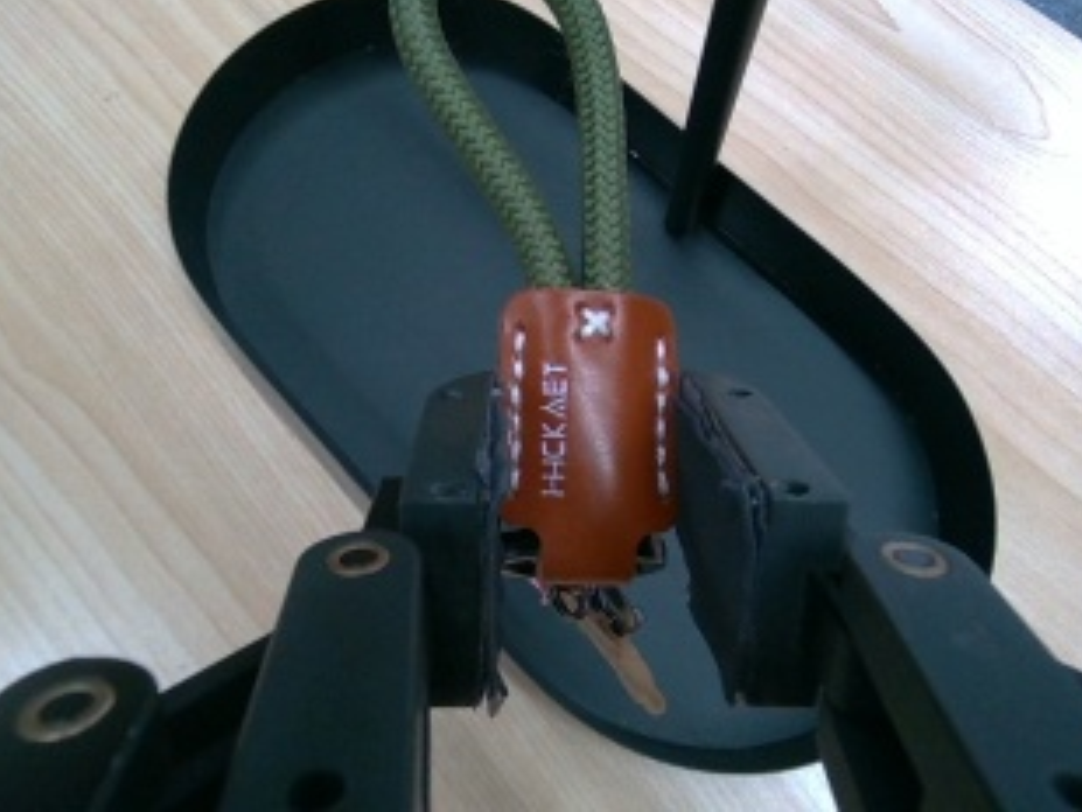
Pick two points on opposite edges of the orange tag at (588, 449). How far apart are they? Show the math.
Real size ≈ 3.7 cm
Opposite edges: (588, 292), (588, 582)
Size in pixels = 582 - 292 = 290 px
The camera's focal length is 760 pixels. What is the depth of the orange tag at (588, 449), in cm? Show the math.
Depth = focal length * real size / size in pixels = 760 * 3.7 / 290 = 9.7 cm
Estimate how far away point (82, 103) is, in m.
0.301
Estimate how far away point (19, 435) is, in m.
0.260
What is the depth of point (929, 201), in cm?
27.6
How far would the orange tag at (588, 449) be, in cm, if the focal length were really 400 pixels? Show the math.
Depth = focal length * real size / size in pixels = 400 * 3.7 / 290 = 5.1 cm
